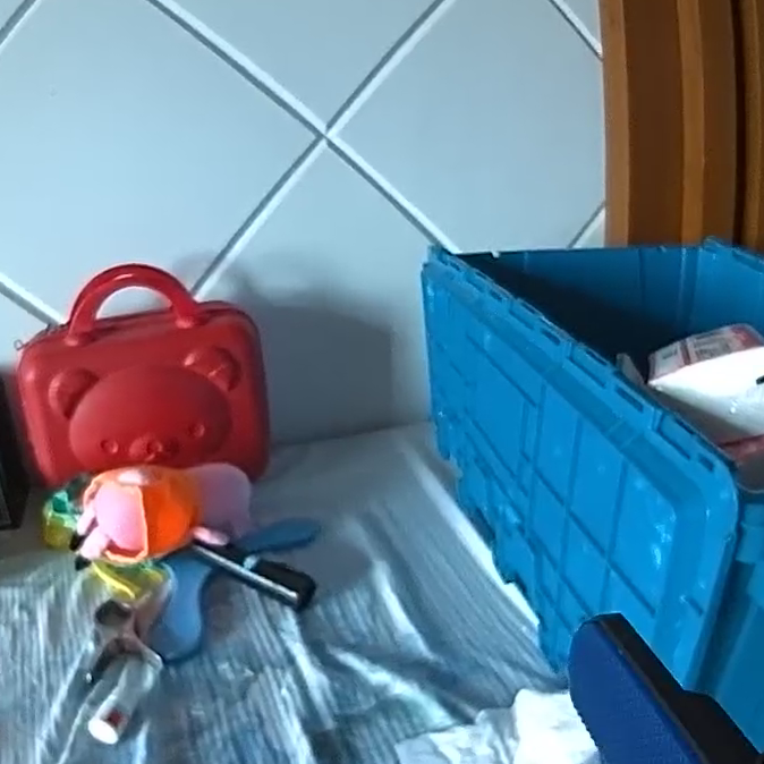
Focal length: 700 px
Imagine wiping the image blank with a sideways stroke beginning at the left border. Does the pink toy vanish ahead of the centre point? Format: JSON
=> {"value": "yes"}
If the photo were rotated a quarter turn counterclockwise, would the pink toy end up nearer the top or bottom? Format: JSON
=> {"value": "bottom"}
